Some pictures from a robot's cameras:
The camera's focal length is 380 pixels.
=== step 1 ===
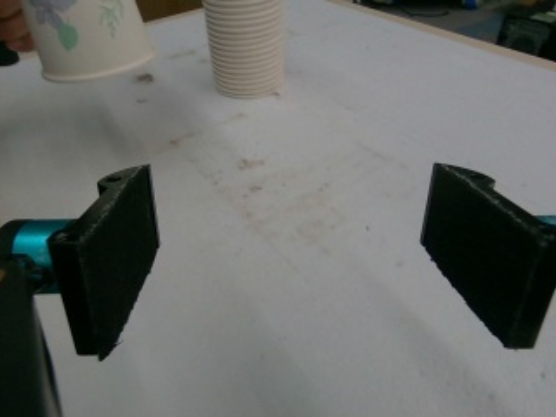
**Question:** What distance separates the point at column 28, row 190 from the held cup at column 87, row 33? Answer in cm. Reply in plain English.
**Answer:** Measured in 3D, the distance from the point at column 28, row 190 to the held cup at column 87, row 33 is 14.5 cm.

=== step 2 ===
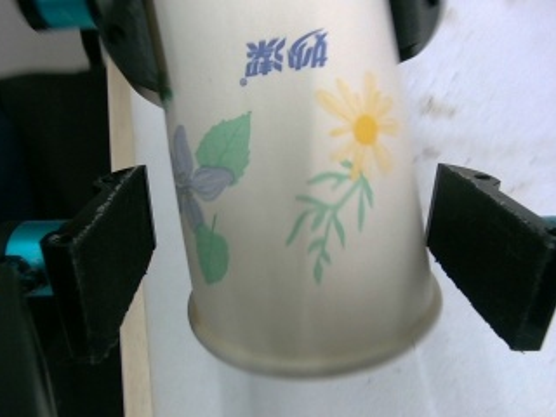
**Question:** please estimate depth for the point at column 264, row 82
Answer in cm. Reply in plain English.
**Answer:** The camera sees the point at column 264, row 82 at a depth of 9.0 cm.

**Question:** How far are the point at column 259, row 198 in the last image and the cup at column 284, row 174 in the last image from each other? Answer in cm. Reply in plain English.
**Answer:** Going straight from the point at column 259, row 198 in the last image to the cup at column 284, row 174 in the last image covers 0.8 cm.

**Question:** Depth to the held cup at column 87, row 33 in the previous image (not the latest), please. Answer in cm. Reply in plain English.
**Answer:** The held cup at column 87, row 33 in the previous image (not the latest) sits 19.9 cm from the camera.

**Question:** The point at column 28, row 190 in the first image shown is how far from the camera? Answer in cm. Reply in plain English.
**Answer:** The camera sees the point at column 28, row 190 in the first image shown at a depth of 28.1 cm.

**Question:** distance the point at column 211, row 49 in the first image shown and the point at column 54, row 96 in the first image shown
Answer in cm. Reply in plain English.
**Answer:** Going straight from the point at column 211, row 49 in the first image shown to the point at column 54, row 96 in the first image shown covers 18.2 cm.

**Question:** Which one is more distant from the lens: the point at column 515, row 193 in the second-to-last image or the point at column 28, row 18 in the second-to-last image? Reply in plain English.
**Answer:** In terms of distance to the camera, between the point at column 515, row 193 in the second-to-last image and the point at column 28, row 18 in the second-to-last image the larger belongs to the point at column 515, row 193 in the second-to-last image.

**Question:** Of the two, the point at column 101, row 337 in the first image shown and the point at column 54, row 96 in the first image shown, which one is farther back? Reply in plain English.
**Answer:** Of the point at column 101, row 337 in the first image shown and the point at column 54, row 96 in the first image shown, the one farther from the camera is the point at column 54, row 96 in the first image shown.

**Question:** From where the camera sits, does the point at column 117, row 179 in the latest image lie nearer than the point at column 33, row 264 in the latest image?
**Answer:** No

